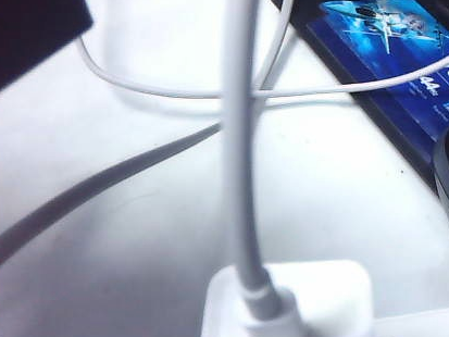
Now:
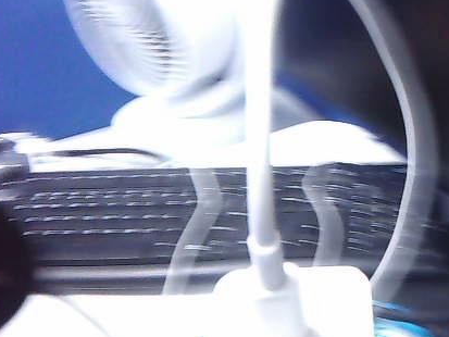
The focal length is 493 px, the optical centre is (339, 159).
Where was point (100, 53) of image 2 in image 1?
out of view
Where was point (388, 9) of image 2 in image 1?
out of view
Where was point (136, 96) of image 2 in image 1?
out of view
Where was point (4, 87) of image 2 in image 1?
out of view
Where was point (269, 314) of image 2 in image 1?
moved
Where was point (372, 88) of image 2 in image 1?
out of view
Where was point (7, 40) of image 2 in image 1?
out of view
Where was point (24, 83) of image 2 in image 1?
out of view
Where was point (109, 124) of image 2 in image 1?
out of view
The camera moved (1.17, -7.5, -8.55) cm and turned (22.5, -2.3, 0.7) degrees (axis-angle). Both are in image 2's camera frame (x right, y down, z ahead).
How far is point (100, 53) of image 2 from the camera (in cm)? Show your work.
Match in image 1: out of view, so can't triangulate
Depth ≈ 65.1 cm
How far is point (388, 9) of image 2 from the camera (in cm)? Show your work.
Match in image 1: out of view, so can't triangulate
Depth ≈ 32.5 cm
